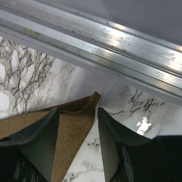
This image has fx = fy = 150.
The aluminium rail @ (113, 42) and point (46, 162): distance, in meters? Just the number. Answer: 0.144
In this image, which is closer: point (71, 167) or the aluminium rail @ (113, 42)? Answer: aluminium rail @ (113, 42)
Compare the depth of point (46, 162) and point (156, 46); which is closer to the camera? Answer: point (46, 162)
